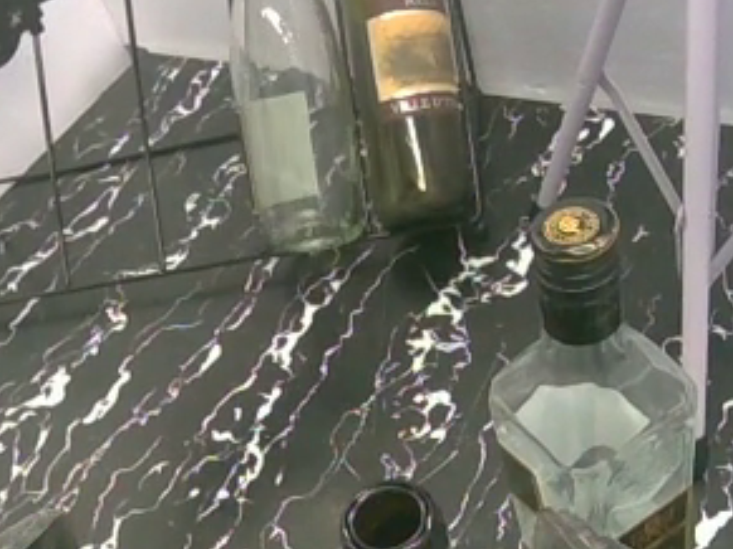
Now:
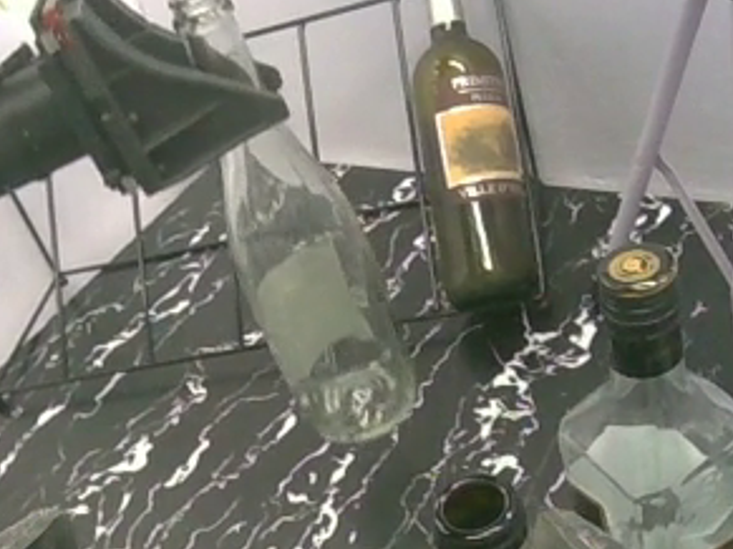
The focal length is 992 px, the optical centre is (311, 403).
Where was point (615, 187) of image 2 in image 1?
[558, 98]
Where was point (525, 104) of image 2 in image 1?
[463, 5]
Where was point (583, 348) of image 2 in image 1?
[520, 275]
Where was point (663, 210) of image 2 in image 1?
[607, 124]
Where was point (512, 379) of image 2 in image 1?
[446, 307]
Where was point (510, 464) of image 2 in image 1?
[442, 400]
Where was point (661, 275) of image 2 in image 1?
[600, 237]
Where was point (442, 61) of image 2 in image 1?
out of view
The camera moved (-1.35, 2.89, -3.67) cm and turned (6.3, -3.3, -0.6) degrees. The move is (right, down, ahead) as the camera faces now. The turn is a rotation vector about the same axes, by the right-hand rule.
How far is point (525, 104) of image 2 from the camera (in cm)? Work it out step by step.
Same point in image 1: (463, 5)
Lens distortion: small
Corrected for the turn = (463, 5) rotated by (-6.3, 3.3, 0.6) degrees = (519, 125)
Shift in y = 125 - 104 = 21 px
Pixels from centre = 125 - 403 = -278 px
Depth = (focal length * move down - pixels from centre * move ahead) / shift = (992 * 2.89 - (-278) * (-3.67)) / 21 = (2866.88 - 1020.26) / 21 = 1846.62 / 21 = 87.9 cm
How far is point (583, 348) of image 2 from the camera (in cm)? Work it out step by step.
Same point in image 1: (520, 275)
Lens distortion: small
Corrected for the turn = (520, 275) rotated by (-6.3, 3.3, 0.6) degrees = (579, 386)
Shift in y = 386 - 348 = 38 px
Pixels from centre = 386 - 403 = -17 px
Depth = (focal length * move down - pixels from centre * move ahead) / shift = (992 * 2.89 - (-17) * (-3.67)) / 38 = (2866.88 - 62.39) / 38 = 2804.49 / 38 = 73.8 cm
